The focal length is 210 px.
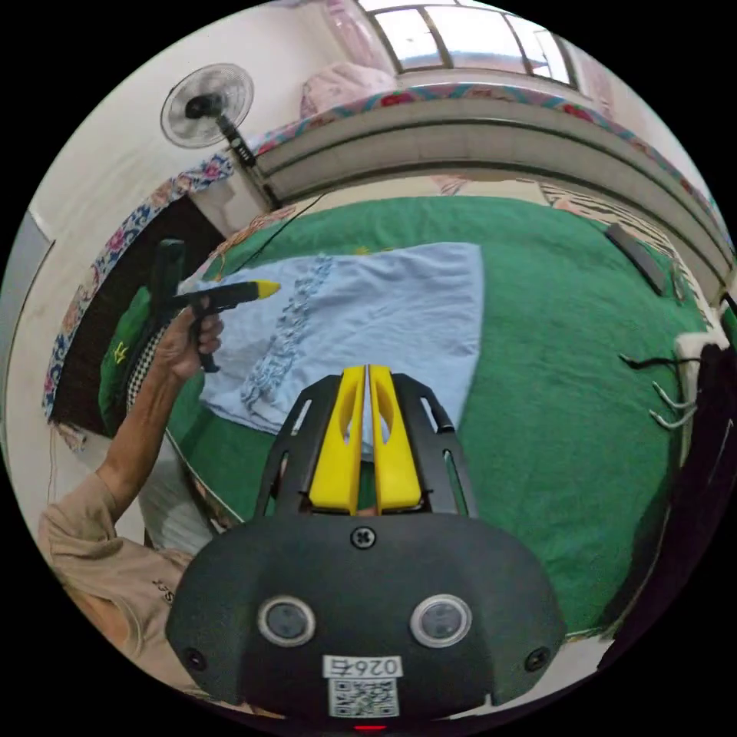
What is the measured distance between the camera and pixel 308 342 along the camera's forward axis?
0.394 m

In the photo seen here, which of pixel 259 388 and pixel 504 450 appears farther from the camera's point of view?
pixel 259 388

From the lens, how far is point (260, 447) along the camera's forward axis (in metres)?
0.337

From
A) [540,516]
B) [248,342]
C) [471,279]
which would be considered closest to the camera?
[540,516]

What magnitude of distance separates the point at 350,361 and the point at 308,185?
153.9 cm

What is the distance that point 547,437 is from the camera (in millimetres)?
208

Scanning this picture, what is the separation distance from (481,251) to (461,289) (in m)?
0.134

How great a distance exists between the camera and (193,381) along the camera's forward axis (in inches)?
18.68

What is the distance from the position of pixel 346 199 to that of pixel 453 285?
2.226ft

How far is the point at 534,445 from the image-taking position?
21.1 centimetres

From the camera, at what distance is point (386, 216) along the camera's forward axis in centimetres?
50.5

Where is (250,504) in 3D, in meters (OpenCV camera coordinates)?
(-0.209, 0.230, 0.297)

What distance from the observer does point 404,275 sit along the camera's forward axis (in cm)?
35.9

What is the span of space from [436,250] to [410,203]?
12.16 inches

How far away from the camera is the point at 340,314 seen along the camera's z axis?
15.56 inches

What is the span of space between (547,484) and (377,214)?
2.320 feet

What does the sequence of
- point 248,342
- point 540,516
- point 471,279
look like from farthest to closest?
point 248,342 > point 471,279 > point 540,516

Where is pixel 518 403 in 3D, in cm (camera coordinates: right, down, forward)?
(19.2, 4.0, 23.8)

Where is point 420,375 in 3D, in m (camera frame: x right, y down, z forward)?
(0.068, 0.005, 0.290)

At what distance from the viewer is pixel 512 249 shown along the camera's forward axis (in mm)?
328

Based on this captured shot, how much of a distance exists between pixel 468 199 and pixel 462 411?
0.557 meters

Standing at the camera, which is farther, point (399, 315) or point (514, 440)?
point (399, 315)

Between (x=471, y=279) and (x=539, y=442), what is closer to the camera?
(x=539, y=442)
